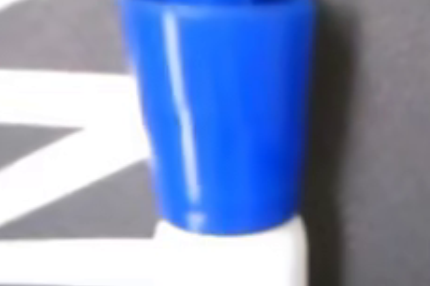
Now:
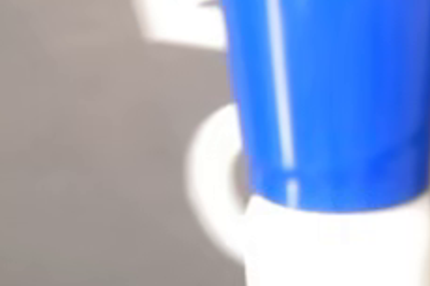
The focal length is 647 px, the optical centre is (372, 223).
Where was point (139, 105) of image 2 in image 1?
out of view
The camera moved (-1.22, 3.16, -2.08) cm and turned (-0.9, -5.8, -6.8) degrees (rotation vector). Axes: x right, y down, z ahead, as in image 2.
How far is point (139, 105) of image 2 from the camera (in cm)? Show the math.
Same point in image 1: out of view, so can't triangulate
Depth ≈ 12.0 cm
